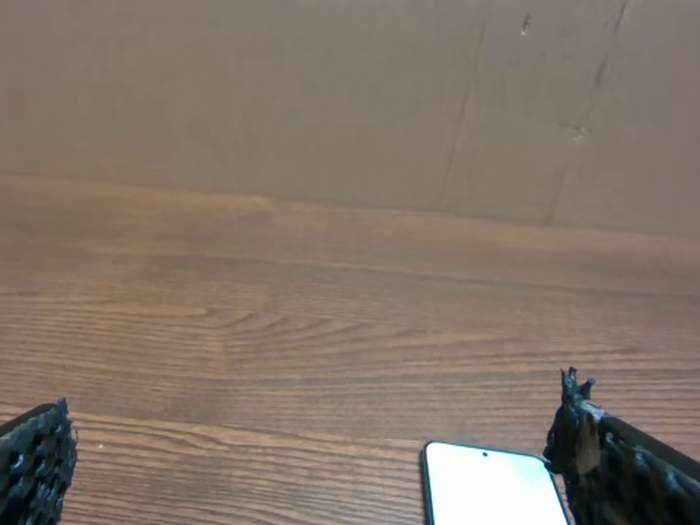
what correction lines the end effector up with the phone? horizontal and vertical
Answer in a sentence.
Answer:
The end effector points straight at the phone after shifting 112 millimetres right and 166 millimetres down.
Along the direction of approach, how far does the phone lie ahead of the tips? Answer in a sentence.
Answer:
The gripper's remaining advance to be level with the phone is 119 millimetres.
